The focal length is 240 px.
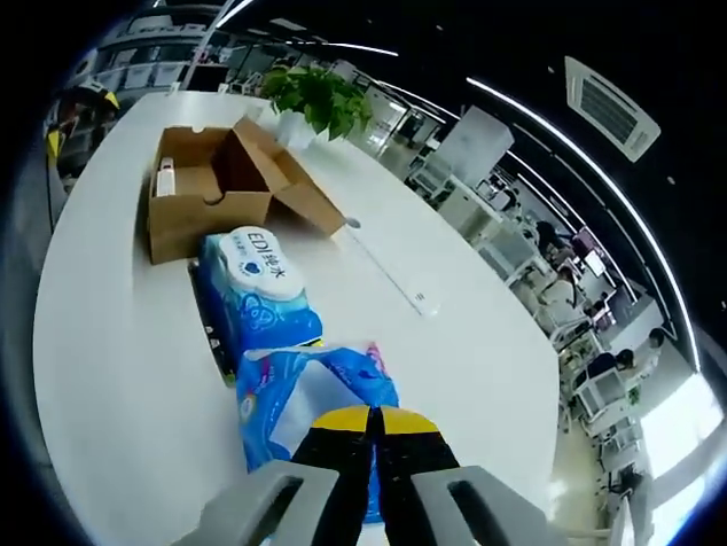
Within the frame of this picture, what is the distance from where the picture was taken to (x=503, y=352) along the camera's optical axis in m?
0.460

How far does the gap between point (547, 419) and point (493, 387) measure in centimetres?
23.3

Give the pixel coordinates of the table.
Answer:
[124,376]

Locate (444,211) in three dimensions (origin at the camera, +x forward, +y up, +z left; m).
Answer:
(3.042, 0.834, -1.067)

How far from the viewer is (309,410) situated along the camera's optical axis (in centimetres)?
11.2

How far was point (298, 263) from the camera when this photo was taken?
0.343 m

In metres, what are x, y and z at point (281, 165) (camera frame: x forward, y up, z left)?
(0.502, 0.251, 0.191)

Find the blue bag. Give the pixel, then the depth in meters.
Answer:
(307, 399), 0.115 meters

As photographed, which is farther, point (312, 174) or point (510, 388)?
point (312, 174)

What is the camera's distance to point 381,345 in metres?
0.307

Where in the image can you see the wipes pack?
[256, 290]

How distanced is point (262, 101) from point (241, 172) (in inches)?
56.75

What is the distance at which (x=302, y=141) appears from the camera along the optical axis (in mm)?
711

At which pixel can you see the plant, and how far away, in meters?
(319, 95), 0.568 meters

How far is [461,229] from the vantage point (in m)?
3.068

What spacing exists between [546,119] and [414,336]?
4152 millimetres

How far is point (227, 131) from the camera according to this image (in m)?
0.379

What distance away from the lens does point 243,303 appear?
7.17 inches

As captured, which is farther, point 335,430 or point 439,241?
point 439,241

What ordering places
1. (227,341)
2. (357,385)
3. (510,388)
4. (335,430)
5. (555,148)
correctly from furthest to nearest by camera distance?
(555,148)
(510,388)
(227,341)
(357,385)
(335,430)

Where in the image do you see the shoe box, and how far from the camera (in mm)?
[210, 187], 357 mm

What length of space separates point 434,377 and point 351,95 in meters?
0.767
